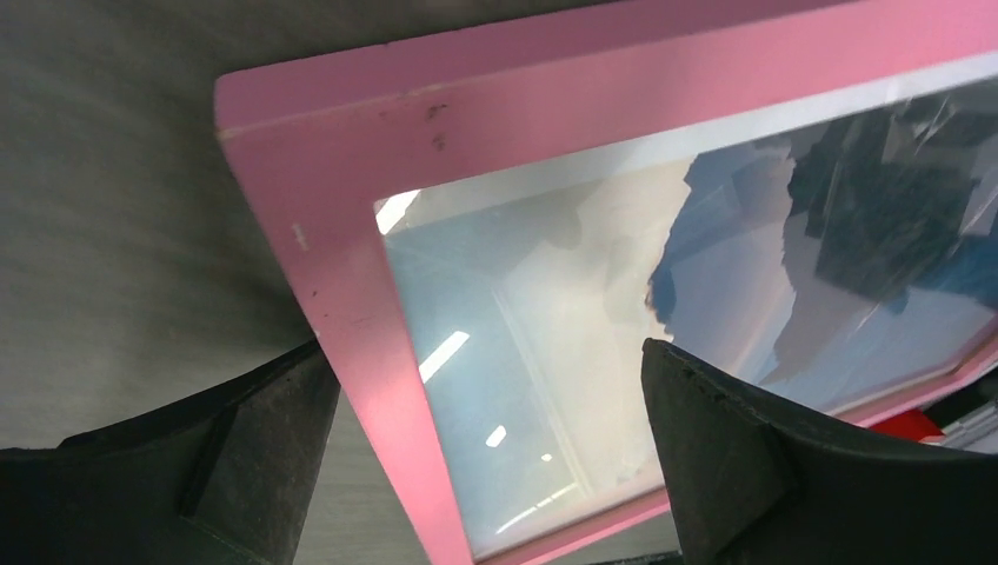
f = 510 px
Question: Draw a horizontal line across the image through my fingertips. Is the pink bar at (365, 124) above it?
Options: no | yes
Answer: yes

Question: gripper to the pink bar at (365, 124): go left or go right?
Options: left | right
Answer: left

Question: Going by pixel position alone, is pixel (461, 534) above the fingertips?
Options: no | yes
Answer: no

